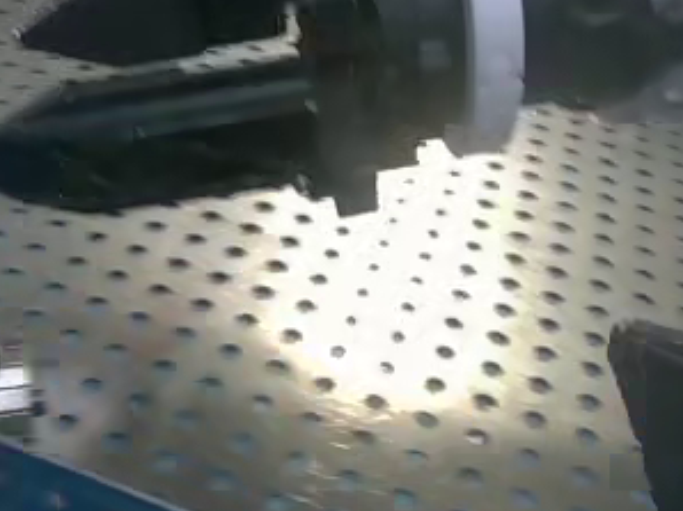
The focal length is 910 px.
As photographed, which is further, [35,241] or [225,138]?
[35,241]

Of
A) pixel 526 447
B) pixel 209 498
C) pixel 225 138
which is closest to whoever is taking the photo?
pixel 225 138

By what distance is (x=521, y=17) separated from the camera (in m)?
0.193

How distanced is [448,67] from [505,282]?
0.141m

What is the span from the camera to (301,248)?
31.4 centimetres

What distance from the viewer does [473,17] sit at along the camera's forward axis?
0.623 feet

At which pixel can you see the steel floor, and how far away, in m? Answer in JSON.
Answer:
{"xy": [503, 340], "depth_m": 0.299}

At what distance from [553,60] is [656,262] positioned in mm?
167

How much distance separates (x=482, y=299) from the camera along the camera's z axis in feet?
1.025

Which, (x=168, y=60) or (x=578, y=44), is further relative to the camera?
(x=168, y=60)

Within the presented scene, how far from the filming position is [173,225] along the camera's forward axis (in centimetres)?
31.1

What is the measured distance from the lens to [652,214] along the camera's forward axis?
375mm

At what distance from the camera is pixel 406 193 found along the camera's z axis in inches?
13.99

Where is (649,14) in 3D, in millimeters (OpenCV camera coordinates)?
(63, -50, 198)

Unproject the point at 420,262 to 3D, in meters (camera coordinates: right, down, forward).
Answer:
(0.027, 0.003, 0.323)

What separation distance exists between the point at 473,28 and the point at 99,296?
0.146 m

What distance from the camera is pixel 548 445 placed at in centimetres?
26.3

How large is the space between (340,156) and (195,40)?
0.074 metres
